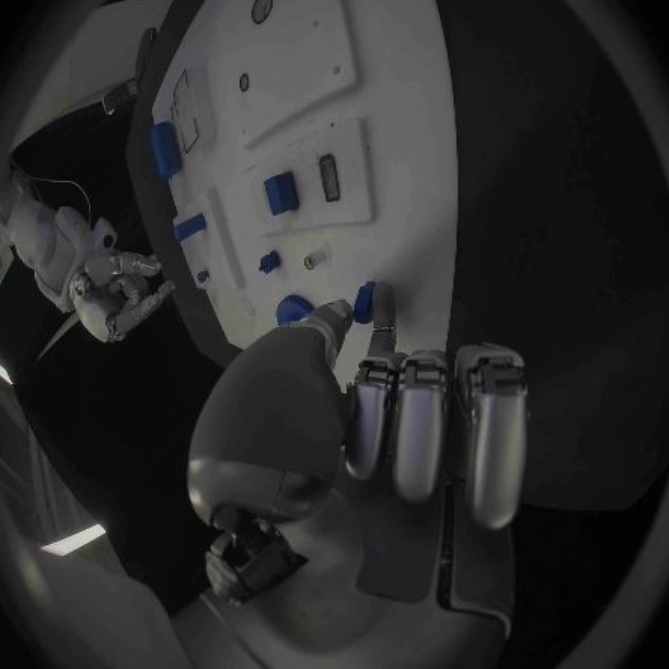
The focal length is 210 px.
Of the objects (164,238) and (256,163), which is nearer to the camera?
(256,163)

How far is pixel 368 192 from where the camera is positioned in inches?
4.32

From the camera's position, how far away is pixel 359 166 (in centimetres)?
10.3

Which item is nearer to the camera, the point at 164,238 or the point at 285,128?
the point at 285,128

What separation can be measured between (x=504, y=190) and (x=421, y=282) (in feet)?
0.24

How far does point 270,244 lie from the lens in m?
0.18

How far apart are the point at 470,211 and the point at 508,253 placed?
32 mm

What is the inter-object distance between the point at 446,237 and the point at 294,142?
11.8 centimetres

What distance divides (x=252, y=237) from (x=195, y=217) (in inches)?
3.32

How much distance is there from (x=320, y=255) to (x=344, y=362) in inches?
3.75

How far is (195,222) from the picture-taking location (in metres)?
0.19

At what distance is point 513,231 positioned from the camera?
8.6 cm

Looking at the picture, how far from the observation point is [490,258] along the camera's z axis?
0.10m

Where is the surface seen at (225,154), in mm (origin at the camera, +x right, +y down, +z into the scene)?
(-109, -143, 156)

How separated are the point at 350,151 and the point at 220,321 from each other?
0.35 metres

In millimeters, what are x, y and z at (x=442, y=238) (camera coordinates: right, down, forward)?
(65, -46, 108)

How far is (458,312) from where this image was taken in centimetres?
13.0

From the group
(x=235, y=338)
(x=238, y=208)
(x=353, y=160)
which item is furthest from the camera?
(x=235, y=338)

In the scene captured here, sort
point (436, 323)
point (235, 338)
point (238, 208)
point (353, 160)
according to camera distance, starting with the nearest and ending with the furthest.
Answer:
1. point (353, 160)
2. point (436, 323)
3. point (238, 208)
4. point (235, 338)

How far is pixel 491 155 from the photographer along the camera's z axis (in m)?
0.07

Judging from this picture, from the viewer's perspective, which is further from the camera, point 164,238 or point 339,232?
point 164,238

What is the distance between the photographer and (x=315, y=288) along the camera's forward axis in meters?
0.18

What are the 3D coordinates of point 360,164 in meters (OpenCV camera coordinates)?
(0.015, -0.079, 0.102)
